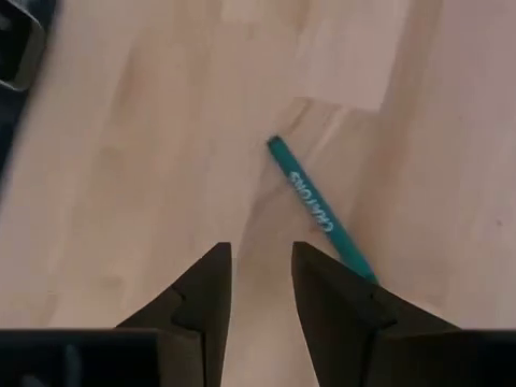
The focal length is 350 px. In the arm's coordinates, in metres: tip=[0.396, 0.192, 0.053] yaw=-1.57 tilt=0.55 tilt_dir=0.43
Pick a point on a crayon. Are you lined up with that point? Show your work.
Crayon: pixel (319, 210)
Spot straight below the gripper: (286, 251)
Gap right in the picture ≈ 0.016 m
Gap up in the picture ≈ 0.019 m
Picture right, in the arm's axes = (cos(yaw), sin(yaw)) = (cos(-1.57), sin(-1.57)) = (0.001, -1.000)
Picture up, in the arm's axes = (-sin(yaw), cos(yaw)) = (1.000, 0.001)
Move = gap right * picture right + gap up * picture up = 0.016 * (0.001, -1.000) + 0.019 * (1.000, 0.001) = (0.019, -0.016) m
Goal = tip + move = (0.396, 0.192) + (0.019, -0.016) = (0.415, 0.176) m
Distance to move = sqrt(0.019^2 + (-0.016)^2) = 0.025 m
Lined up (within 0.02 m)? 0.025 >= 0.02, so no
